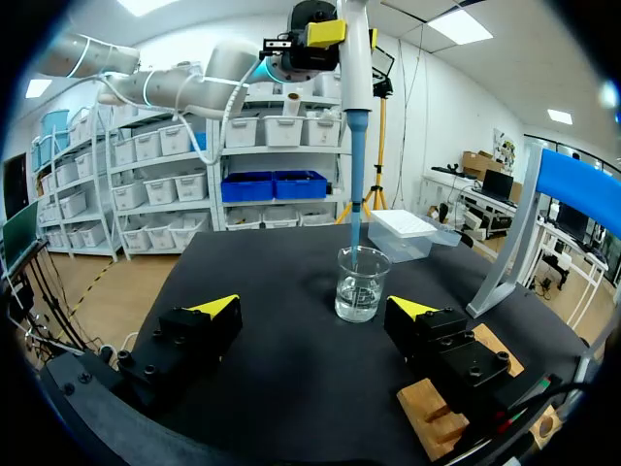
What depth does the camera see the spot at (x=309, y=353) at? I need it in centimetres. 19.5 cm
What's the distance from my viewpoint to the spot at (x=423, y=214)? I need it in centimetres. 255.9 cm
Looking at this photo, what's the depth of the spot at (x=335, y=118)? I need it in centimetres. 138.7 cm
